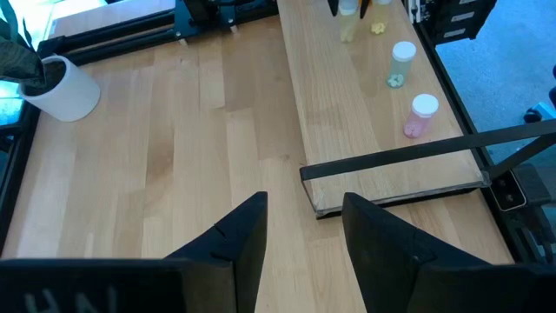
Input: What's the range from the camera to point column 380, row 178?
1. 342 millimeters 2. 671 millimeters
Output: 1. 342 millimeters
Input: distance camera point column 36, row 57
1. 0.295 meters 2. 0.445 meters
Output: 2. 0.445 meters
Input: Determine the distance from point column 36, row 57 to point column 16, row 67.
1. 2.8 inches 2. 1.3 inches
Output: 2. 1.3 inches
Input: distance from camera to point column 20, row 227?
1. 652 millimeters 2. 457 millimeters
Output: 2. 457 millimeters
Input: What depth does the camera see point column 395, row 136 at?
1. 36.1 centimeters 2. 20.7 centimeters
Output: 1. 36.1 centimeters
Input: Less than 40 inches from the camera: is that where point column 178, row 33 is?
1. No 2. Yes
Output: 2. Yes
